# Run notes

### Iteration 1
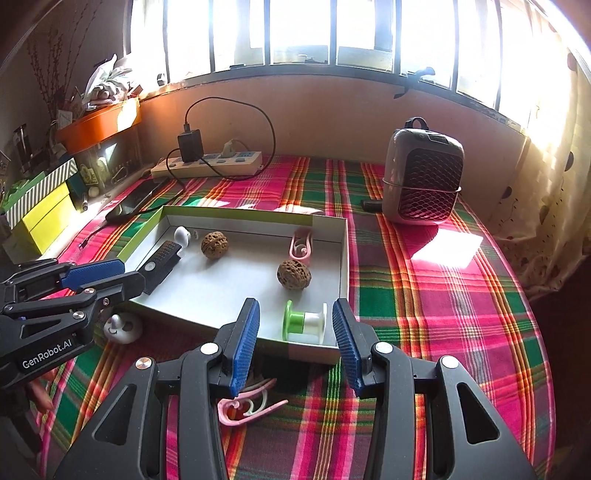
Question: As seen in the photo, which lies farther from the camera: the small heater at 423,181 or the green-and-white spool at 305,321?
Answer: the small heater


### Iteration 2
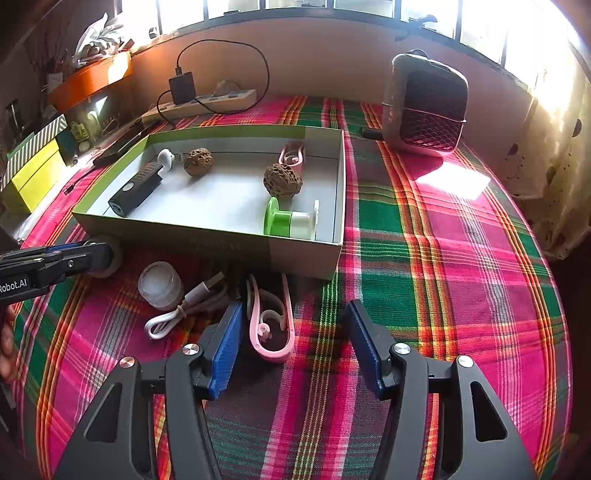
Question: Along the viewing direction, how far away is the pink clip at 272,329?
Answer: around 119 mm

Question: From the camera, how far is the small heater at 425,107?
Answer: around 192 mm


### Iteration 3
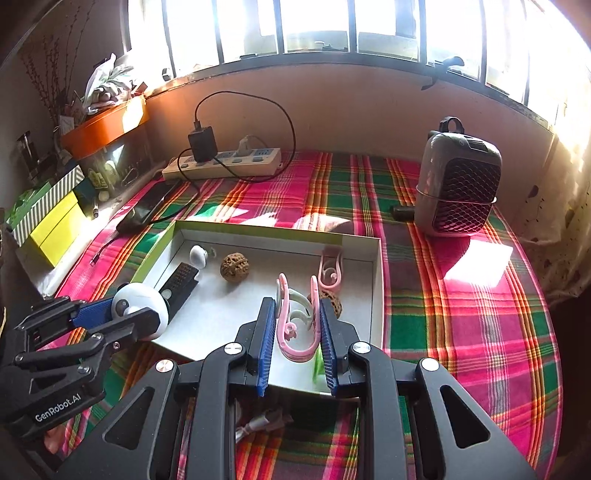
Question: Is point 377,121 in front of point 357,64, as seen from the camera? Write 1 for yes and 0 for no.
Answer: 0

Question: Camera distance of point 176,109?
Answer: around 433 mm

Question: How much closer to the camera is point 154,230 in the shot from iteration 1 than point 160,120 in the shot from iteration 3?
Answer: 197 mm

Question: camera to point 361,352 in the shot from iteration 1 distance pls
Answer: around 73 mm

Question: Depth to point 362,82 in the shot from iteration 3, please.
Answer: around 332 mm

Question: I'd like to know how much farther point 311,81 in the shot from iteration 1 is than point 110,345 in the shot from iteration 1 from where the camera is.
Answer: around 227 mm

